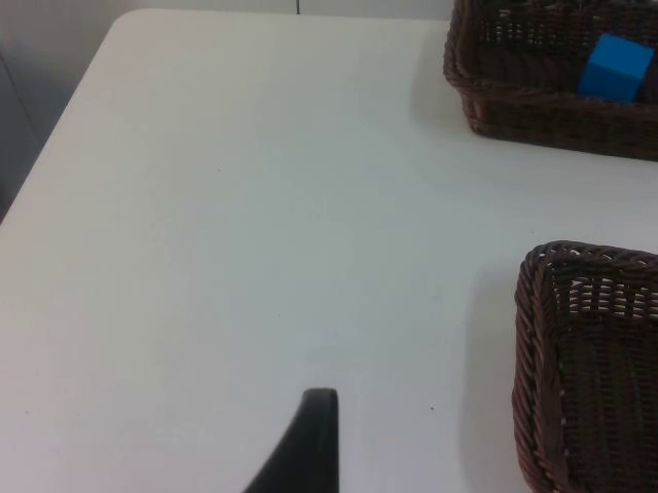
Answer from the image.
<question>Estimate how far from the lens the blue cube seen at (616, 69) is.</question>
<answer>about 564 millimetres</answer>
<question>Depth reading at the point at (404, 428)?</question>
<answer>about 415 millimetres</answer>
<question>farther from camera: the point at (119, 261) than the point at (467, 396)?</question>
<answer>yes</answer>
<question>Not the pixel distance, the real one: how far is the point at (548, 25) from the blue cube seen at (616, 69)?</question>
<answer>about 124 millimetres</answer>
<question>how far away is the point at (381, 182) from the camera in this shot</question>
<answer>about 568 millimetres</answer>
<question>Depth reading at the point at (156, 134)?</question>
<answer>about 609 millimetres</answer>
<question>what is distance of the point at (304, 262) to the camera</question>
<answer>about 506 millimetres</answer>
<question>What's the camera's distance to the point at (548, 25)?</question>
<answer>about 660 millimetres</answer>
